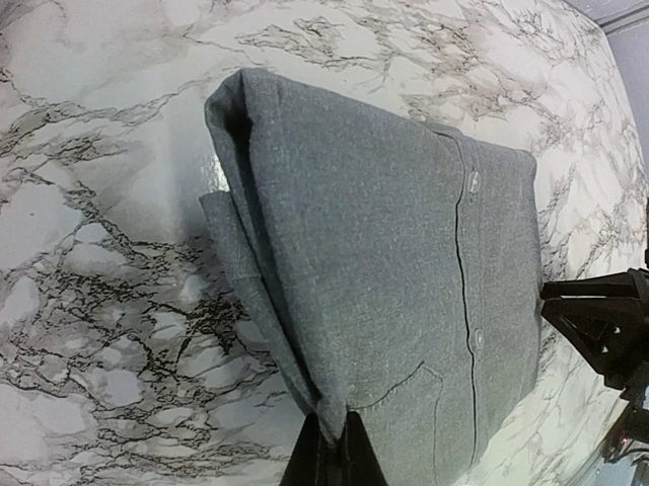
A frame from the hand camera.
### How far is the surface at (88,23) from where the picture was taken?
Somewhere near 13.7 cm.

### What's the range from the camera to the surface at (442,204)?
The camera is 16.6 cm from the surface at (442,204).

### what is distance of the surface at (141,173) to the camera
It's about 15.5 cm away.

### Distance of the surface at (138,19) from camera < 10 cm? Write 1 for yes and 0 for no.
0

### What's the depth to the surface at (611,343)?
Estimated at 19.0 cm.

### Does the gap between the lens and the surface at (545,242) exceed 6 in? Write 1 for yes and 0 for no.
1

